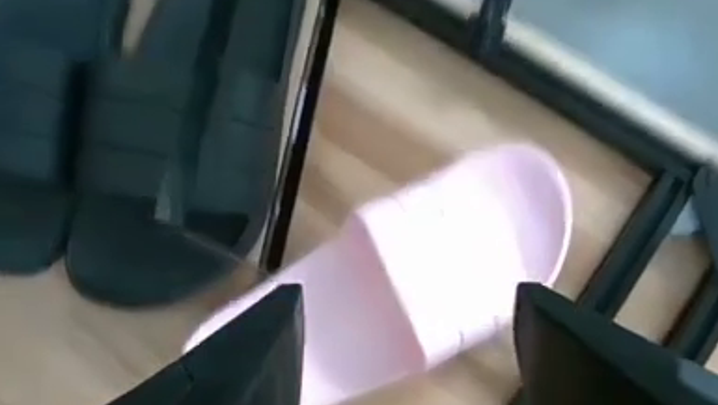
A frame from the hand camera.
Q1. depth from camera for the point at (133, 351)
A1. Its depth is about 38.0 centimetres.

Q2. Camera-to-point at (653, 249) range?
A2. It's 35.7 centimetres away.

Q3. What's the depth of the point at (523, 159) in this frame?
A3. 36.6 centimetres.

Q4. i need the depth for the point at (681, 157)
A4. The point at (681, 157) sits about 36.8 centimetres away.

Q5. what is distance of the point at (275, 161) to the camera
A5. 33.6 centimetres.

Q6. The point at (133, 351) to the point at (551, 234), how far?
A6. Looks like 26.8 centimetres.

